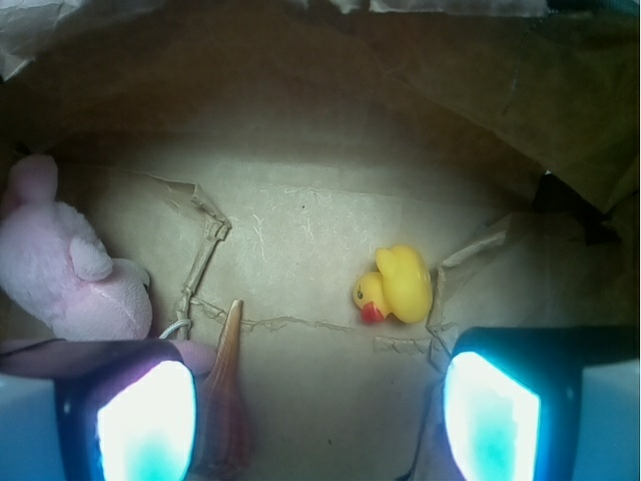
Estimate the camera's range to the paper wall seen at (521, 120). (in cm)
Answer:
Approx. 9.4 centimetres.
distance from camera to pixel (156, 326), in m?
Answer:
Approx. 0.143 metres.
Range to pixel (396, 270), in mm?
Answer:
Approx. 128 millimetres.
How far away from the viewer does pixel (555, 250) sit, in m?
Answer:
Approx. 0.138 metres.
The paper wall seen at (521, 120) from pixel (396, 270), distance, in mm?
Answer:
Approx. 65 millimetres.
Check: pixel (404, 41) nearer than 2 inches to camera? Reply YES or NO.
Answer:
NO.
